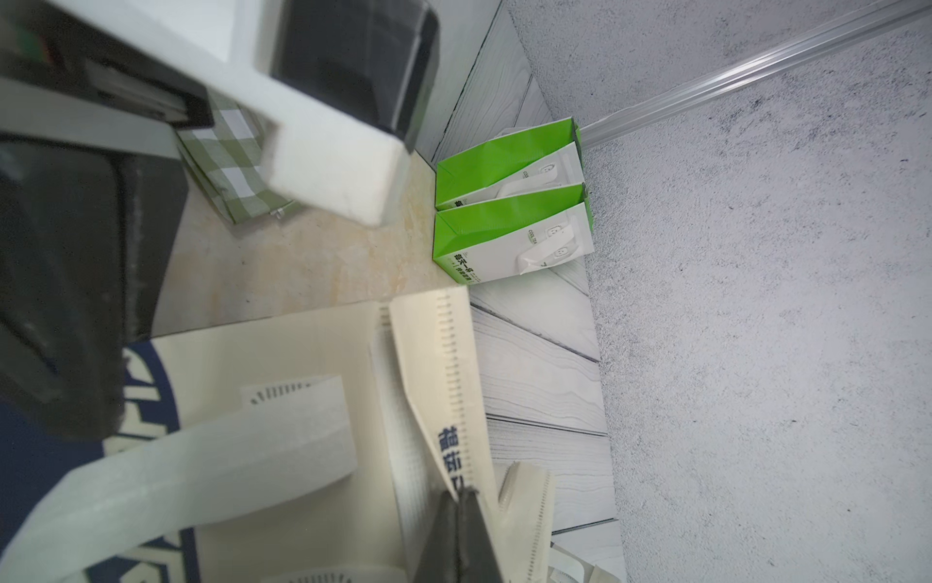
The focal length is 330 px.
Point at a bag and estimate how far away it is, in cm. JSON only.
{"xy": [512, 225], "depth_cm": 52.4}
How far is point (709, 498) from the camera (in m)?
0.48
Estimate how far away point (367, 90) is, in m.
0.07
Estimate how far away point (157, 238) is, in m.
0.10
